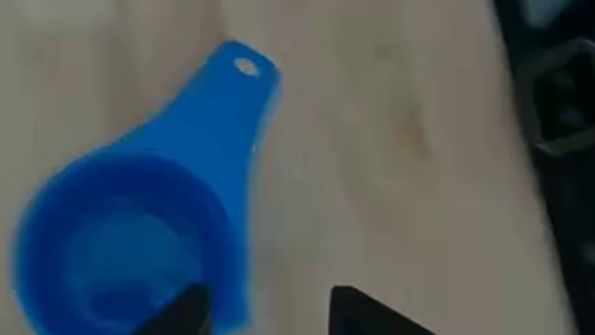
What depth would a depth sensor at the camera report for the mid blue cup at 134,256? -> about 22.2 centimetres
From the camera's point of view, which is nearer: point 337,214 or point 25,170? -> point 25,170
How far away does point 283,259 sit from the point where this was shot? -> about 25.2 centimetres
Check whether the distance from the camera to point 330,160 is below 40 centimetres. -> yes
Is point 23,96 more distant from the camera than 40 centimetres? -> no
